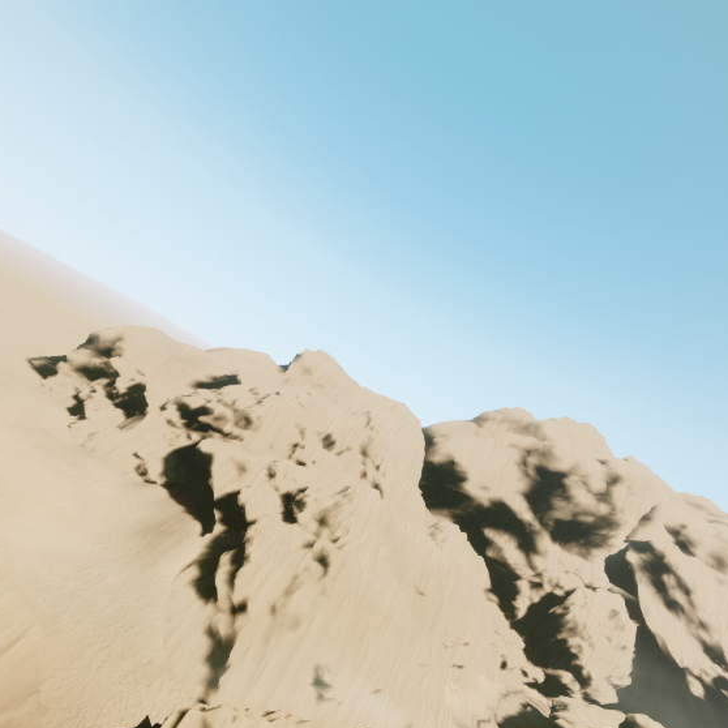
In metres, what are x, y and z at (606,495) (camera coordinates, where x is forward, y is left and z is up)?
(71.32, -40.66, -22.47)

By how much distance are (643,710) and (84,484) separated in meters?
85.4

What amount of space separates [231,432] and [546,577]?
5320cm

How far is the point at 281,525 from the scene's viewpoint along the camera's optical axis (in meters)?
38.1

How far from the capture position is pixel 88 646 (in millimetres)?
23059

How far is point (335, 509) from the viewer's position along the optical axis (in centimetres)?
3978

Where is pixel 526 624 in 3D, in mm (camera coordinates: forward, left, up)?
(63505, -24710, -40082)

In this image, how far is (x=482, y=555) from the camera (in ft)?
239

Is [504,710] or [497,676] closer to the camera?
[504,710]

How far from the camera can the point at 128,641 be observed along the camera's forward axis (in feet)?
80.9

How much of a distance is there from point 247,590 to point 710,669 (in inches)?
3031

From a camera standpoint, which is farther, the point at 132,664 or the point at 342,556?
the point at 342,556

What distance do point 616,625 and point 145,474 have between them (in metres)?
74.2

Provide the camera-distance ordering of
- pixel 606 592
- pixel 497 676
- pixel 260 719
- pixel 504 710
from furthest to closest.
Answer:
pixel 606 592, pixel 497 676, pixel 504 710, pixel 260 719

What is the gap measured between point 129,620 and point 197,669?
5.56 m

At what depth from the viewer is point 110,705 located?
20814 mm

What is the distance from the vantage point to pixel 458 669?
4907 centimetres

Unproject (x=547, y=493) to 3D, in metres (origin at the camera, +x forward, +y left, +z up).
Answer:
(75.03, -32.54, -23.53)

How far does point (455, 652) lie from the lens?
4878cm

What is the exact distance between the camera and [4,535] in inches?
1003

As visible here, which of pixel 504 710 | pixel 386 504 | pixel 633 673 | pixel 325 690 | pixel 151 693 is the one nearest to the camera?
pixel 151 693

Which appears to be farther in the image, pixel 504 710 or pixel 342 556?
pixel 504 710

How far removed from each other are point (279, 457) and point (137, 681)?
3128cm
